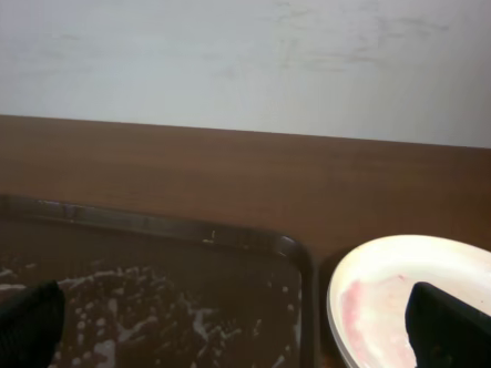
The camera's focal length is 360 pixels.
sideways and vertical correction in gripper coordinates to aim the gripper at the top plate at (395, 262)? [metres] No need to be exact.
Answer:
It's 0.15m right and 0.15m down in the gripper's frame.
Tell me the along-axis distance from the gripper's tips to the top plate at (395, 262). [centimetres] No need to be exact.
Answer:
The top plate at (395, 262): 20cm.
